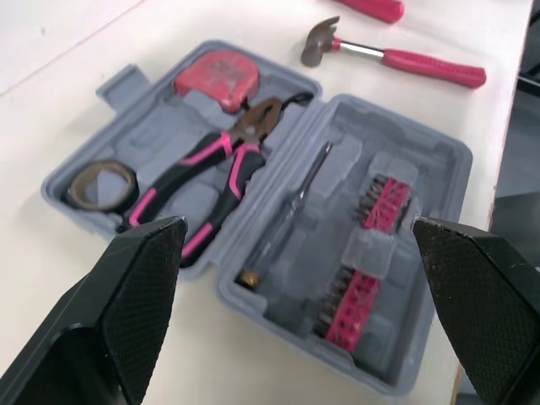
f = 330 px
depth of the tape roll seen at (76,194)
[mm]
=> 216 mm.
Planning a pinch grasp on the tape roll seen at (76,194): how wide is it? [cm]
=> 4.4 cm.
